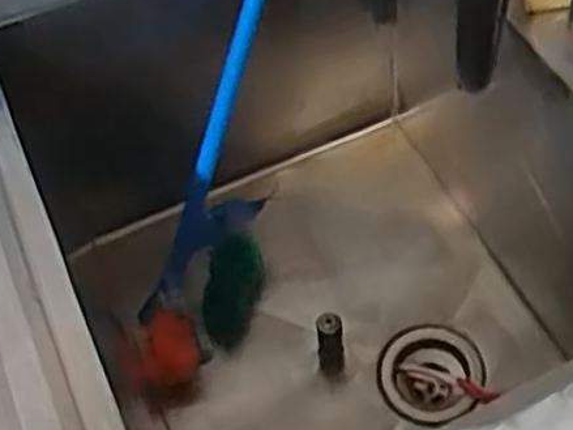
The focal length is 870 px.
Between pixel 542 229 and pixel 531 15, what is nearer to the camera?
pixel 531 15

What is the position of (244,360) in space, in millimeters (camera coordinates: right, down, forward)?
(-50, 175, 1063)

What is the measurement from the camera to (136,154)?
105.5cm

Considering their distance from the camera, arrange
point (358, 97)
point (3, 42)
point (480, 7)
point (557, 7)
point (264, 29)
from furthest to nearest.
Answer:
point (358, 97)
point (264, 29)
point (3, 42)
point (557, 7)
point (480, 7)

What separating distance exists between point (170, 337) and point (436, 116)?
0.451 metres

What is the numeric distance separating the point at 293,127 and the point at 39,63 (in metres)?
0.335

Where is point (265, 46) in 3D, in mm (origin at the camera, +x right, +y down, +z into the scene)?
(-24, -199, 1026)

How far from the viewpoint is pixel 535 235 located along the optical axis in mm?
1075

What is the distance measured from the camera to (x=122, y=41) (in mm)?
925

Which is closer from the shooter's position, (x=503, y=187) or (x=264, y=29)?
(x=264, y=29)

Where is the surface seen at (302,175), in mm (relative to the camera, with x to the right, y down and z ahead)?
(21, -52, 1152)

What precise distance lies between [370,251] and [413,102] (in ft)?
0.678

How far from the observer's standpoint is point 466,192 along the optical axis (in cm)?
114.7

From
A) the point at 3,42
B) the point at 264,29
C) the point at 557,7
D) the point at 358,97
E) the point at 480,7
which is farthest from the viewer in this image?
the point at 358,97

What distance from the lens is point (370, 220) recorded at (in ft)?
3.711

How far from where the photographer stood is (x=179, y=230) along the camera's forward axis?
1.137 metres

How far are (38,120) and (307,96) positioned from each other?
1.055 ft

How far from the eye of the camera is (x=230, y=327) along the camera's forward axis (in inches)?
40.17

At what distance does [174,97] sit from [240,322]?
0.268 m

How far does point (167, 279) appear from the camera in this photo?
3.433 feet

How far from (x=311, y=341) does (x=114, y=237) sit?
0.975 ft

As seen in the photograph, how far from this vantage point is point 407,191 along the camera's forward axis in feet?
3.786

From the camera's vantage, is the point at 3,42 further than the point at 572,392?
Yes
